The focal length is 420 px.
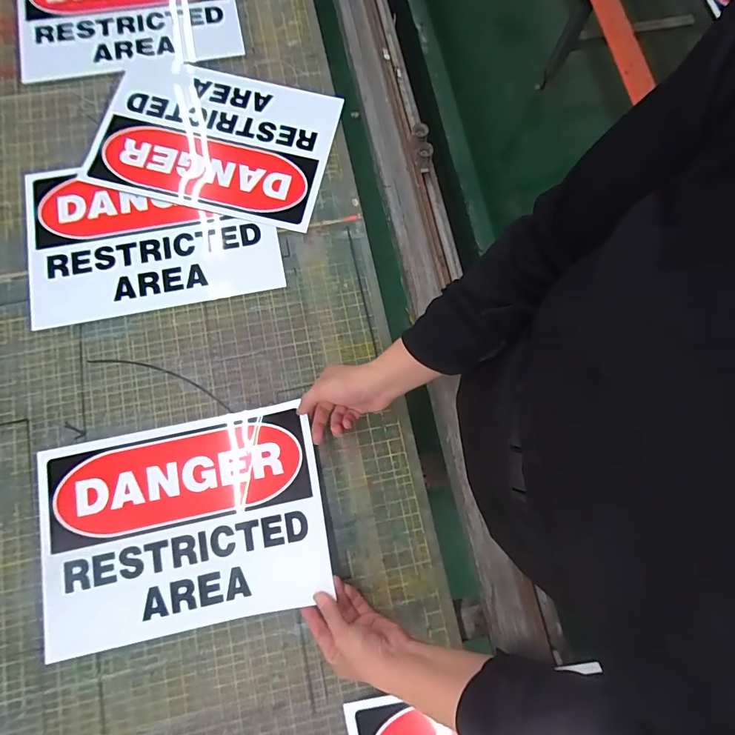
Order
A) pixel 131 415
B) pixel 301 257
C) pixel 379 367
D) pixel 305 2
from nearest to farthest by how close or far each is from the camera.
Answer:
pixel 379 367
pixel 131 415
pixel 301 257
pixel 305 2

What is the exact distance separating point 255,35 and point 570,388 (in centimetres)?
75.7

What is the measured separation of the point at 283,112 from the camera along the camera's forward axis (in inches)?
26.62

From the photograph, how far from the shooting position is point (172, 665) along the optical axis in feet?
1.652

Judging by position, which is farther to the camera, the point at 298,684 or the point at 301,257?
the point at 301,257

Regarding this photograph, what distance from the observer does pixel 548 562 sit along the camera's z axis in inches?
18.46

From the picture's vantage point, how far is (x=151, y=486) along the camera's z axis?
549 millimetres

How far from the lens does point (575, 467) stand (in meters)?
0.501

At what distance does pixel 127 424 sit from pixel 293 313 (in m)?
0.269

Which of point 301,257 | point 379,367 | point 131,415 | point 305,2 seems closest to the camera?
point 379,367

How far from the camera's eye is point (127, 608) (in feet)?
1.693

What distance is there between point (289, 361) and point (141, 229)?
304mm

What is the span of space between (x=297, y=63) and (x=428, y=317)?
540 millimetres

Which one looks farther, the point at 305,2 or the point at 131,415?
the point at 305,2

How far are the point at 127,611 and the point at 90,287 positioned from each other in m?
0.435

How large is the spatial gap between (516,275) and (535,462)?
239 millimetres

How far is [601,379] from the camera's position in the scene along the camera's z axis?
0.494 metres

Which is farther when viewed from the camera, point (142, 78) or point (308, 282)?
point (142, 78)

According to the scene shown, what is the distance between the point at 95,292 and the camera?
60.0 centimetres

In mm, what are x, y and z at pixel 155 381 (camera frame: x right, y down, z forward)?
(-292, 19, 578)

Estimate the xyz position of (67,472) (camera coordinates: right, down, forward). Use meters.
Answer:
(-0.392, 0.137, 0.547)

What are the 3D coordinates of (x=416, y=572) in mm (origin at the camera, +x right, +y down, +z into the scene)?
(63, 263, 538)

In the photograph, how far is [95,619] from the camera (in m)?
0.511
